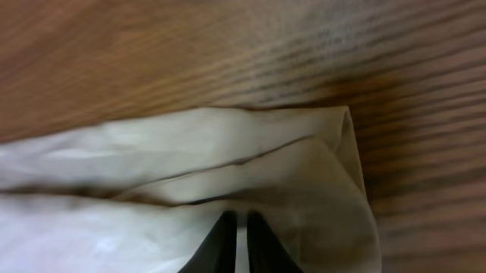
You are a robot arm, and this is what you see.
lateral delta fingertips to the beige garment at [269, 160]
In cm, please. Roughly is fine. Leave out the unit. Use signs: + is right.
1

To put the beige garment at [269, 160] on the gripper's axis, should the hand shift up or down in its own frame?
up

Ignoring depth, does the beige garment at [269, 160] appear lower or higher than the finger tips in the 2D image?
higher

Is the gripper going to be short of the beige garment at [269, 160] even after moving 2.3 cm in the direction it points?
no

